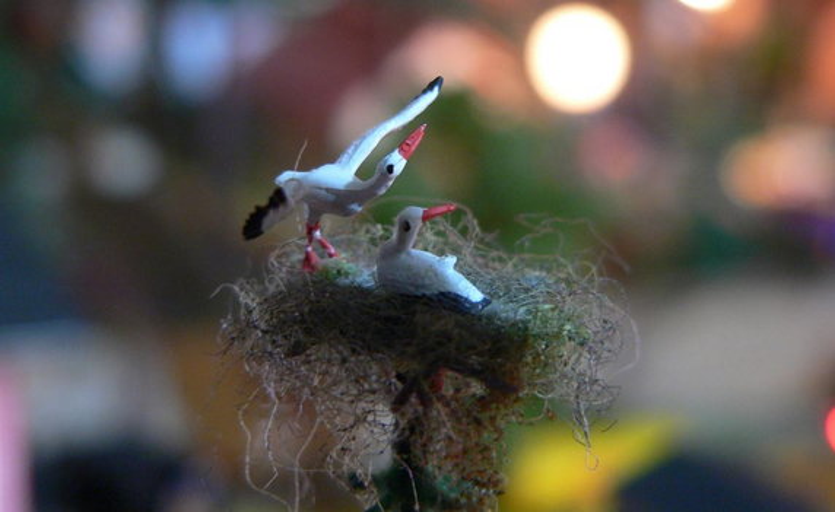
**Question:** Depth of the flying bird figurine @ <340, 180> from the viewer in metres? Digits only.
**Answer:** 0.129

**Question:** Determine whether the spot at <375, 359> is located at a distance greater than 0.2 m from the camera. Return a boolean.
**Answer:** false

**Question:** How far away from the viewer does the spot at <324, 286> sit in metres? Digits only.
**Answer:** 0.133

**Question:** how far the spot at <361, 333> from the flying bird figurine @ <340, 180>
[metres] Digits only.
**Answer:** 0.014

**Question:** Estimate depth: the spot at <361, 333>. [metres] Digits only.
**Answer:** 0.127

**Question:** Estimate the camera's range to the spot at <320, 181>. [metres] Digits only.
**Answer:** 0.128

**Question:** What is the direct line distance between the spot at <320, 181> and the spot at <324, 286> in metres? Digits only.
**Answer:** 0.010

